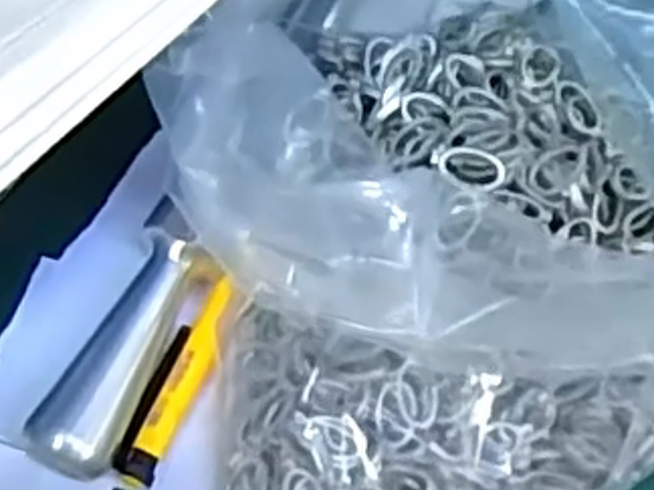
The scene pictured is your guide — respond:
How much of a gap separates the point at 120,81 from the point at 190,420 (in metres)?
0.105

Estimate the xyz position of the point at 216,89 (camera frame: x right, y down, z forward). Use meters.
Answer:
(-0.025, -0.036, 0.263)

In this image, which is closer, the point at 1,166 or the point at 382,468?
the point at 1,166

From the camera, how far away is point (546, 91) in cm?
29.3

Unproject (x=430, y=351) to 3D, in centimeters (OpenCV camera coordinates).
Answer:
(2.5, 2.5, 27.9)

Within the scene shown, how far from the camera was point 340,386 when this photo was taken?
28.2cm

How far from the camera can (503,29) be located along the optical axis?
0.303 metres

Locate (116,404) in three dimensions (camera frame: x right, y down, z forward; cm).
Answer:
(-5.1, 3.8, 28.1)

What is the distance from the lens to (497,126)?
283 mm

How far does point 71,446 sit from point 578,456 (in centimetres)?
12.0

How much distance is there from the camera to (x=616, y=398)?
11.16 inches

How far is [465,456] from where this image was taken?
27.8cm

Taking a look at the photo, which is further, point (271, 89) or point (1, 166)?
point (271, 89)

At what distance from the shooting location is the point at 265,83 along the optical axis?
278 mm

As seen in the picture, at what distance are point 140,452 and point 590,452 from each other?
0.354ft

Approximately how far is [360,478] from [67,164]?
4.53 inches

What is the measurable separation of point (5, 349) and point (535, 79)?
0.153 m

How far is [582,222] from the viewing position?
0.282m

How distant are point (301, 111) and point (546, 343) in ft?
0.270

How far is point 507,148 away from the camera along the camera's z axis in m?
0.278
